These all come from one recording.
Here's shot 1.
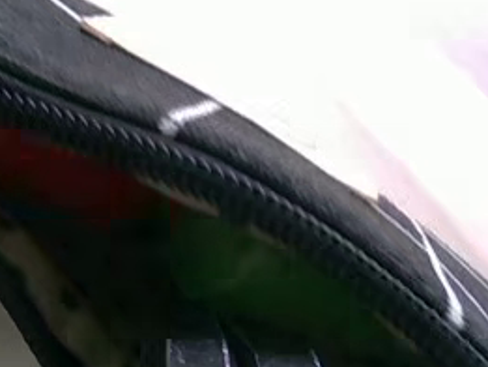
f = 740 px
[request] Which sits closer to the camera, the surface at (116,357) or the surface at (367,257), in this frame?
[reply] the surface at (367,257)
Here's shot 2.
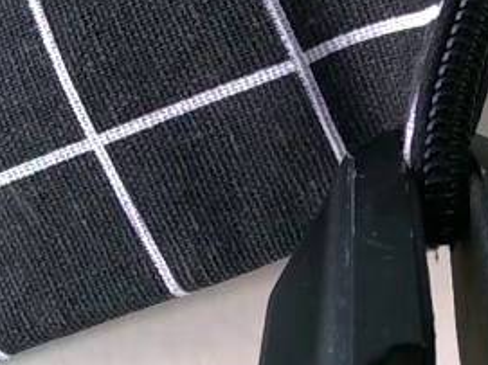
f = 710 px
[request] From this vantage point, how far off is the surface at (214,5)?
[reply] approx. 11.8cm
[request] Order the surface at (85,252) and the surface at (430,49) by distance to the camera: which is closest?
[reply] the surface at (430,49)
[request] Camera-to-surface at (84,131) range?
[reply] approx. 13.2cm
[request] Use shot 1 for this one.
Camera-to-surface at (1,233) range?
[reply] approx. 9.7cm
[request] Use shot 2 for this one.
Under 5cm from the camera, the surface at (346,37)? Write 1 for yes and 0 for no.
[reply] 0
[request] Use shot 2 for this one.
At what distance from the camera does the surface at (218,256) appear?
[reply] approx. 13.1cm
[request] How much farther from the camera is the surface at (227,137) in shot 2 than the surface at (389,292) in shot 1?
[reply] 4.5cm
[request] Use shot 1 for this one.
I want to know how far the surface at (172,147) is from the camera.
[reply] approx. 7.9cm
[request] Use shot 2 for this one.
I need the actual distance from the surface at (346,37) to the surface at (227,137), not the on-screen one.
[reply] approx. 2.9cm
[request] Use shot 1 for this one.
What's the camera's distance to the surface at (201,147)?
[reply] approx. 8.0cm
